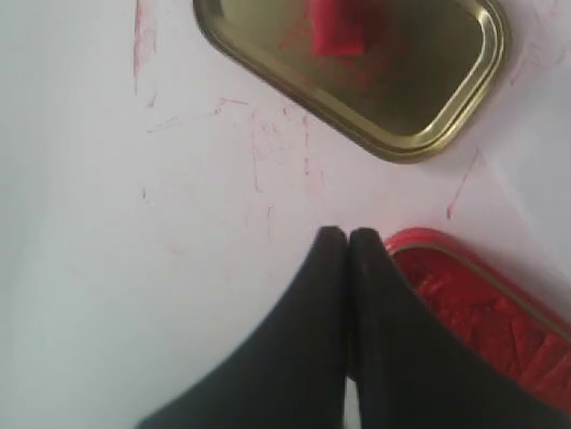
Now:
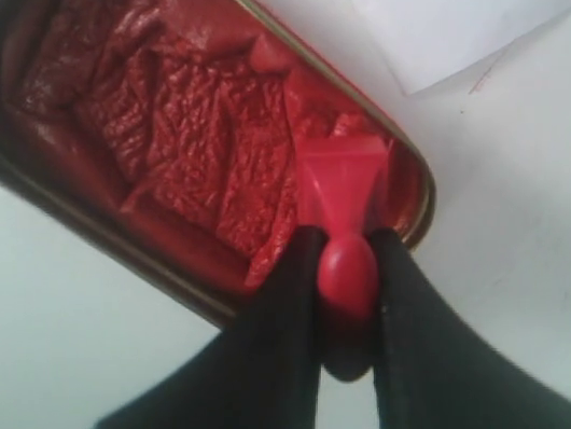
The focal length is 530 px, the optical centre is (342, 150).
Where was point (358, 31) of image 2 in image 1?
[554, 278]
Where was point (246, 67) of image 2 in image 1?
[485, 307]
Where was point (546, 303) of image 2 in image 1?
out of view
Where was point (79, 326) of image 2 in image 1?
out of view
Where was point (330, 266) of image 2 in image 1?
moved
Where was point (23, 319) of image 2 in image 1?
out of view
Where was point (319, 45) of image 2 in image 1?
[529, 287]
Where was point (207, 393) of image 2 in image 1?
on the gripper
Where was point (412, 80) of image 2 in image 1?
out of view
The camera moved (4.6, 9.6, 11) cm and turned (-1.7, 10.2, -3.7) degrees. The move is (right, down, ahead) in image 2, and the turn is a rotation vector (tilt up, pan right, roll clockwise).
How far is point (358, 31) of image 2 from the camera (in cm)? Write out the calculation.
Same point in image 1: (554, 278)
Lens distortion: small
With the camera's turn undone = (554, 278) rotated by (1.7, -10.2, 3.7) degrees = (442, 265)
Parallax in y = 265 − 31 = 234 px
Pixels from centre = 265 − 150 = 115 px
Depth = (focal length × move down − pixels from centre × move ahead) ÷ parallax = (530 × 9.6 − 115 × 11) ÷ 234 = (5088 − 1265) ÷ 234 = 3823 ÷ 234 = 16.3 cm
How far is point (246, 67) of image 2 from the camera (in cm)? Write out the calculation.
Same point in image 1: (485, 307)
Lens distortion: small
With the camera's turn undone = (485, 307) rotated by (1.7, -10.2, 3.7) degrees = (377, 291)
Parallax in y = 291 − 67 = 224 px
Pixels from centre = 291 − 150 = 141 px
Depth = (focal length × move down − pixels from centre × move ahead) ÷ parallax = (530 × 9.6 − 141 × 11) ÷ 224 = (5088 − 1551) ÷ 224 = 3537 ÷ 224 = 15.8 cm
